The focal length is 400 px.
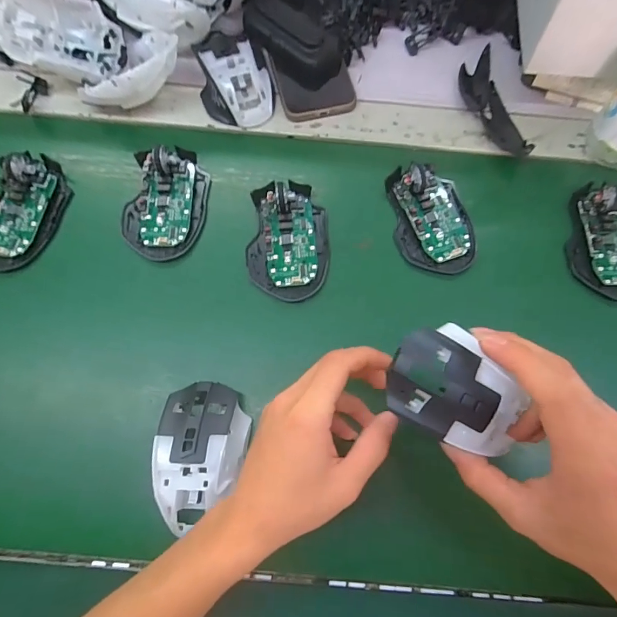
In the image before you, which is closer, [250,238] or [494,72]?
[250,238]

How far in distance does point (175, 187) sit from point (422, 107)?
270 mm

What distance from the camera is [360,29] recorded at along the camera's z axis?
0.462m

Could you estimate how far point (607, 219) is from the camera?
1.201ft

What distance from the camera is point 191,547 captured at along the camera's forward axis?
24.5cm

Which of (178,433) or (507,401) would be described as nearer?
(507,401)

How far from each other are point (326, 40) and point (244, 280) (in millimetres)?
267

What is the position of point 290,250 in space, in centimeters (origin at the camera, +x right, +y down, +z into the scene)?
(-1.4, -5.2, 37.8)

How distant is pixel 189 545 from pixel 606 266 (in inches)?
16.26

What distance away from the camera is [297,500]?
0.229 metres

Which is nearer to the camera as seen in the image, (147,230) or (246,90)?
(147,230)

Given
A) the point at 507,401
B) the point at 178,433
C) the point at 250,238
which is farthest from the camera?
the point at 250,238

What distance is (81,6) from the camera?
0.419 meters

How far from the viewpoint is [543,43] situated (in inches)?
13.98

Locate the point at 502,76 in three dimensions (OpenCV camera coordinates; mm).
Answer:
(216, -253, 442)

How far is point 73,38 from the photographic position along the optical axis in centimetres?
44.4

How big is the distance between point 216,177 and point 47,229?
0.162 metres

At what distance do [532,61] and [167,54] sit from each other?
1.109ft

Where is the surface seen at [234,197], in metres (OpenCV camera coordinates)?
(-0.069, -0.106, 0.409)

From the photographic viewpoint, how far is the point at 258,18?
451mm

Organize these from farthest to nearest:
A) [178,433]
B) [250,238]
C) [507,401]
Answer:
[250,238]
[178,433]
[507,401]

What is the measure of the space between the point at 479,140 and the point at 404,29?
6.59 inches

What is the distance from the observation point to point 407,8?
468 millimetres
